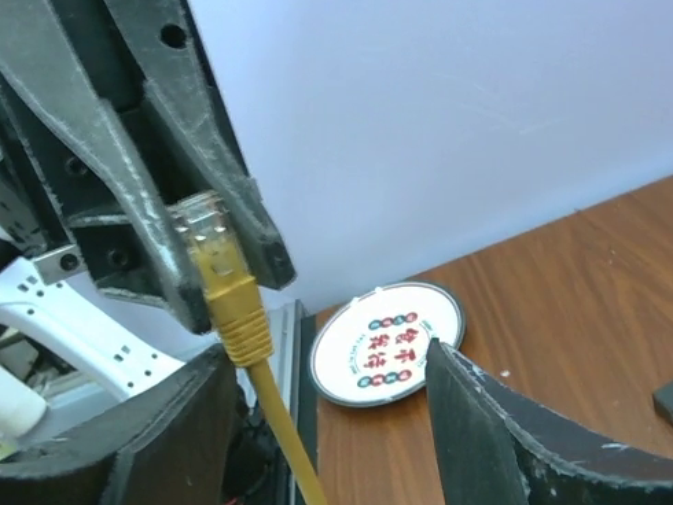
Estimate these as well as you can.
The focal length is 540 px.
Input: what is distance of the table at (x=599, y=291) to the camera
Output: Approximately 586 mm
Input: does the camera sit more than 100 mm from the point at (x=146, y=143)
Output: Yes
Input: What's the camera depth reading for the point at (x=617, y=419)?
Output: Approximately 462 mm
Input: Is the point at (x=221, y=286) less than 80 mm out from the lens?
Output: No
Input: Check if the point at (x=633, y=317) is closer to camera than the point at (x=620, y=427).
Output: No
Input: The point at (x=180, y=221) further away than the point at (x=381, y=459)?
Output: No
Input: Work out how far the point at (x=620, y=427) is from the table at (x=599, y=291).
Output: Approximately 175 mm
